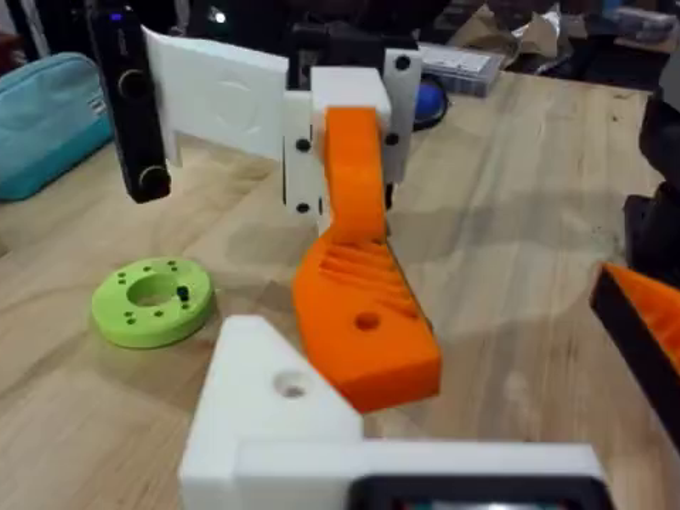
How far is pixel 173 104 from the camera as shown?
0.312 meters

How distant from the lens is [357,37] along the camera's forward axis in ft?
0.808

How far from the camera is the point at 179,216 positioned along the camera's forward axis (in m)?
0.522

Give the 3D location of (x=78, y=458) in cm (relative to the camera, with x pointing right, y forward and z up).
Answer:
(-15.5, 31.2, -12.1)

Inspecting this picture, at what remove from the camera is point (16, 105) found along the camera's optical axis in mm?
546

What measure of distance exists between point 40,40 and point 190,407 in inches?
104.17

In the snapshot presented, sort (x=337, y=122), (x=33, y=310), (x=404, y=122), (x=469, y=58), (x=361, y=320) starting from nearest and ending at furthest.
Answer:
1. (x=361, y=320)
2. (x=337, y=122)
3. (x=404, y=122)
4. (x=33, y=310)
5. (x=469, y=58)

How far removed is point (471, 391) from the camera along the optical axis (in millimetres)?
351

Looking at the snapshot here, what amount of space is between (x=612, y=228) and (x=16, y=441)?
529 millimetres

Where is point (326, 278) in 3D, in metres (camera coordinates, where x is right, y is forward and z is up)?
(-0.004, 0.177, -0.008)

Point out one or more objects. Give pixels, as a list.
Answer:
- holder (276, 412)

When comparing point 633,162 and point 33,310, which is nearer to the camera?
point 33,310

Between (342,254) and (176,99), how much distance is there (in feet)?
0.588

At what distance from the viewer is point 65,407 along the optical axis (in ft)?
1.118

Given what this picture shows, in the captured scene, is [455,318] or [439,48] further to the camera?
[439,48]

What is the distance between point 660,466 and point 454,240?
251mm

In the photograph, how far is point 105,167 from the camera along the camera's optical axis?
603 millimetres

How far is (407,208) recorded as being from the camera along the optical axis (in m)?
0.537
